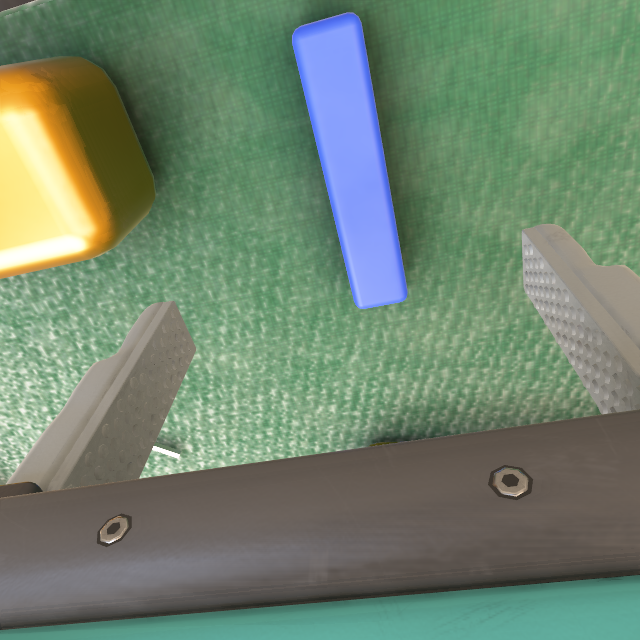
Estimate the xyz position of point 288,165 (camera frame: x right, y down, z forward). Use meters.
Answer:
(-0.017, -0.082, 0.262)

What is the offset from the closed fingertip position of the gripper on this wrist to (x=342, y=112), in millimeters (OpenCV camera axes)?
(2, -84, 66)

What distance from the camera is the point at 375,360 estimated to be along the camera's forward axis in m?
0.328

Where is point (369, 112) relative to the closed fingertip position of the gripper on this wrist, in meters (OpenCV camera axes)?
(0.014, -0.084, 0.066)

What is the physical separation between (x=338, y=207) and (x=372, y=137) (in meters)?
0.036

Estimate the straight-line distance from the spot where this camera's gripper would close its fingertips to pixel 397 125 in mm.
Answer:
136

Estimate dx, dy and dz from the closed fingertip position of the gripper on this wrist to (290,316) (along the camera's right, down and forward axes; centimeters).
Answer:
(-2.6, 0.6, 16.0)

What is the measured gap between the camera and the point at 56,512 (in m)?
0.070

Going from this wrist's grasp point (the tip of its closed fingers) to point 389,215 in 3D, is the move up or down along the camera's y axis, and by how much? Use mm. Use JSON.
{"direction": "up", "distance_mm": 44}

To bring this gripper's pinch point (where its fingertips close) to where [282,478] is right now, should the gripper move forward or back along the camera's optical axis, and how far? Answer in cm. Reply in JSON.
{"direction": "back", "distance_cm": 8.7}

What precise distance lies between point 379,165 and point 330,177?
0.024 metres

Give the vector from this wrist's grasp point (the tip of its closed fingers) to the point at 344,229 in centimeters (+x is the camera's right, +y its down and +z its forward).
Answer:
(0.5, -3.8, 9.6)

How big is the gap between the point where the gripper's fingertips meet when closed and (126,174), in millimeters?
135

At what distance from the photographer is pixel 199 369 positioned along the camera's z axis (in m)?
0.339

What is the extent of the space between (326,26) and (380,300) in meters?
0.132

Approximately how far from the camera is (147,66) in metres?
0.240

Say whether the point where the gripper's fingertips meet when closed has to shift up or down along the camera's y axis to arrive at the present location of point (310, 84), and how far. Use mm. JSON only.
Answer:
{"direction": "up", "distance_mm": 94}

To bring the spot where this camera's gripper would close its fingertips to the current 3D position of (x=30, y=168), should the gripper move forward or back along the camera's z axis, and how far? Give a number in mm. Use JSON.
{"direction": "forward", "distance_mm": 36}

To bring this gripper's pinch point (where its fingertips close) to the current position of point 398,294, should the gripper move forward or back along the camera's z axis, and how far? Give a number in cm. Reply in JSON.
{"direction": "forward", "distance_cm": 11.4}

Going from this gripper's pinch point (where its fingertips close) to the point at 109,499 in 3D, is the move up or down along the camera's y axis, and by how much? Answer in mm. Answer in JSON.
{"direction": "down", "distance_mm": 33}
